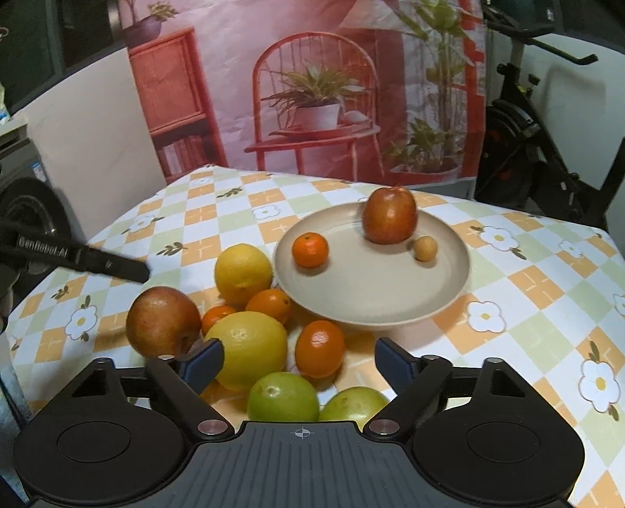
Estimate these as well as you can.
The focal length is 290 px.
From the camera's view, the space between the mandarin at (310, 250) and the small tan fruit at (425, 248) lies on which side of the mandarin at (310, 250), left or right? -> Right.
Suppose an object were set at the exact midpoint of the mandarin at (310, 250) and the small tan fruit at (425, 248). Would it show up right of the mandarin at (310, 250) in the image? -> Yes.
